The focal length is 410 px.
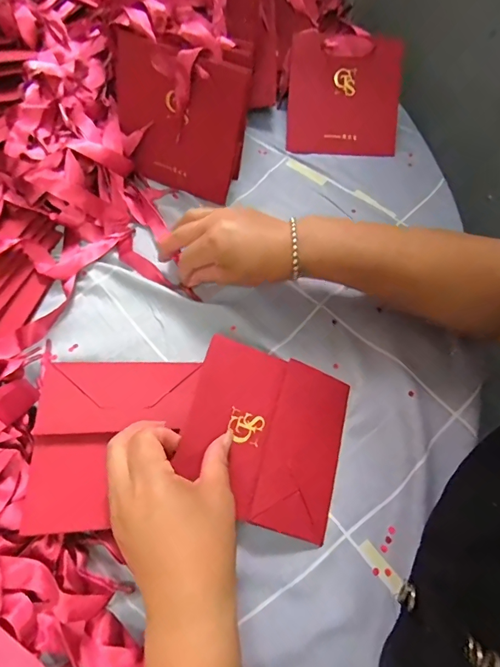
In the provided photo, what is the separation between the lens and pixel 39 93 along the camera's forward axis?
0.457 metres

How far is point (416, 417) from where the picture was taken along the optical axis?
368mm

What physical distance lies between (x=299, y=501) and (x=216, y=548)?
3.91 inches

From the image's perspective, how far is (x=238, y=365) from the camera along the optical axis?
363 millimetres

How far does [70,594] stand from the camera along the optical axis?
27.7cm

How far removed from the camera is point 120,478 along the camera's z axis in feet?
0.881

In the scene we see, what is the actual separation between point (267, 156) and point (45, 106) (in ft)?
0.855

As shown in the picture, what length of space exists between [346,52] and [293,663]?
0.629 metres

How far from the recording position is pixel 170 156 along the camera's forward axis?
469 mm

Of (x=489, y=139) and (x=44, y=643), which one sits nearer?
(x=44, y=643)

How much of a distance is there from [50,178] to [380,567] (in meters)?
0.463

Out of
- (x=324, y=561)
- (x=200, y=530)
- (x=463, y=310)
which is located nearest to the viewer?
(x=200, y=530)

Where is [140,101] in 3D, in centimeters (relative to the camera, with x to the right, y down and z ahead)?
(-11.8, -25.0, 44.0)

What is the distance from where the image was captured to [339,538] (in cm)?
33.2

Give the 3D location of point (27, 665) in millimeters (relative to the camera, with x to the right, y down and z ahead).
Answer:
(-143, 213, 262)

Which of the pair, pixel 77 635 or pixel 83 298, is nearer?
pixel 77 635

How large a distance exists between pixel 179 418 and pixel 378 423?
0.179m

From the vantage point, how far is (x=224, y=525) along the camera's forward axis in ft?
0.851

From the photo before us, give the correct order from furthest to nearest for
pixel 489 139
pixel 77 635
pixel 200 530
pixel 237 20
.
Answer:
pixel 489 139 > pixel 237 20 > pixel 77 635 > pixel 200 530

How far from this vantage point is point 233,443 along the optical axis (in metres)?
0.336

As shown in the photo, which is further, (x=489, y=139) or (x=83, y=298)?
(x=489, y=139)

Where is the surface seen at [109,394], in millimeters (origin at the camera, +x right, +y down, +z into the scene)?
(-121, 53, 351)

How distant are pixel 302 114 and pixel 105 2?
0.847ft
